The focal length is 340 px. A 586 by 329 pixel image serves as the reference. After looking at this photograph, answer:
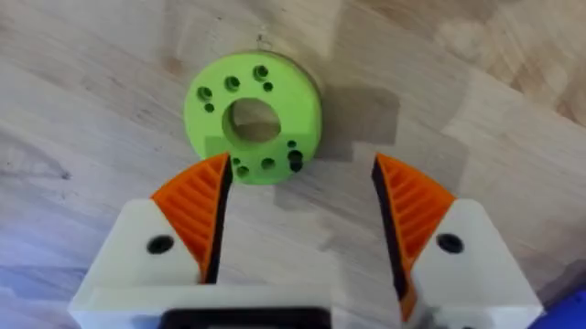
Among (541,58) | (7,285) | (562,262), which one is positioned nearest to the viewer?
(541,58)

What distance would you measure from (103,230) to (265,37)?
0.215 metres

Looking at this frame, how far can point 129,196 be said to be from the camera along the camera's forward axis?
268 millimetres

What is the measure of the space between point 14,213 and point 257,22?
265mm

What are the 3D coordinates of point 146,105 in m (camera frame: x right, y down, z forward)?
(-0.104, -0.038, 0.233)

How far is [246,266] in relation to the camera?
0.291 meters

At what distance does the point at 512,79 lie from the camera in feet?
0.684

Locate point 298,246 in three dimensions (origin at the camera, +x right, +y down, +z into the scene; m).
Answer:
(0.002, 0.072, 0.277)

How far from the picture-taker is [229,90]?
0.206 metres

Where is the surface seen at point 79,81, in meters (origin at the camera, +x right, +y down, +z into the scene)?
(-0.149, -0.054, 0.230)

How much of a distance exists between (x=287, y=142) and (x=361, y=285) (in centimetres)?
15.5

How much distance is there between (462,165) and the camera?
236 millimetres

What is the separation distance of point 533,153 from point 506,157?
0.017 metres

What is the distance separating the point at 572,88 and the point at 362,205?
15.3 cm

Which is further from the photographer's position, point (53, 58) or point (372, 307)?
point (372, 307)

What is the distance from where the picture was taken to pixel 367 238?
0.269 metres

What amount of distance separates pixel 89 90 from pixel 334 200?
191 mm

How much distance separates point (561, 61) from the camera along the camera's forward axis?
202 mm

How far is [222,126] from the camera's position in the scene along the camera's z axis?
0.711ft

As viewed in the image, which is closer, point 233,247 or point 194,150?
point 194,150

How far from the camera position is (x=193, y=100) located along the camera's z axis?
0.209 meters

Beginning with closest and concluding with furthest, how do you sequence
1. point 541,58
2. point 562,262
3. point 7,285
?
1. point 541,58
2. point 562,262
3. point 7,285
